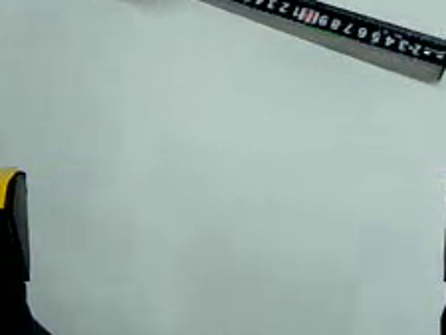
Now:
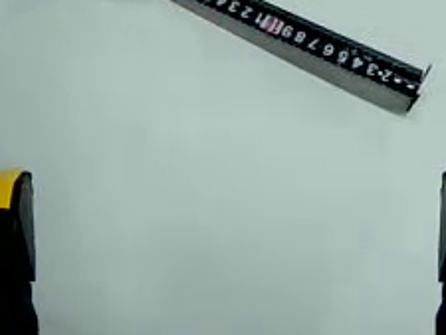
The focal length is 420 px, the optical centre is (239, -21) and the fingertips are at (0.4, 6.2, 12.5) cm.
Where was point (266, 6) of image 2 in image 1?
[301, 0]
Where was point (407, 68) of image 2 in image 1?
[434, 40]
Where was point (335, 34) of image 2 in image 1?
[367, 18]
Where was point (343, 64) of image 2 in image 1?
[377, 43]
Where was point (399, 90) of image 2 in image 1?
[429, 61]
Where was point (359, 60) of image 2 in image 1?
[391, 38]
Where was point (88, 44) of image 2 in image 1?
[138, 52]
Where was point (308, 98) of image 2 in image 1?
[343, 79]
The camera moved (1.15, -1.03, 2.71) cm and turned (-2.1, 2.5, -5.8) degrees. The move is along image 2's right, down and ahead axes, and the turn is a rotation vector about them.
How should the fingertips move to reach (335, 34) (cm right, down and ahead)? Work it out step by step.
Match in image 1: (367, 18)
Lens distortion: small
With the camera's turn undone = (367, 18) rotated by (2.1, -2.5, 5.8) degrees = (343, 14)
Disparity in y = 14 - 34 = -20 px
Pixels from centre = 14 - (-21) = 35 px
Depth = (focal length × move down - pixels from centre × move ahead) / disparity = (420 × (-1.03) - 35 × 2.71) / (-20) = (-432.6 - 94.85) / (-20) = -527.45 / (-20) = 26.4 cm
Right of the camera ≈ 6.2 cm
Down from the camera ≈ 3.5 cm
From the fingertips = (right, down, depth) - fingertips = (6.2, 3.5, 26.4) - (0.4, 6.2, 12.5) = (5.8, -2.7, 13.9) cm
If I closed now, would that point be between the fingertips? no
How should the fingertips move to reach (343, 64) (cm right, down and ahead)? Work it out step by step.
Match in image 1: (377, 43)
Lens distortion: small
With the camera's turn undone = (377, 43) rotated by (2.1, -2.5, 5.8) degrees = (350, 39)
Disparity in y = 39 - 64 = -25 px
Pixels from centre = 39 - (-21) = 60 px
Depth = (focal length × move down - pixels from centre × move ahead) / disparity = (420 × (-1.03) - 60 × 2.71) / (-25) = (-432.6 - 162.6) / (-25) = -595.2 / (-25) = 23.8 cm
Right of the camera ≈ 6.1 cm
Down from the camera ≈ 5.0 cm
From the fingertips = (right, down, depth) - fingertips = (6.1, 5.0, 23.8) - (0.4, 6.2, 12.5) = (5.7, -1.2, 11.3) cm
If I closed now, would that point be between the fingertips? no
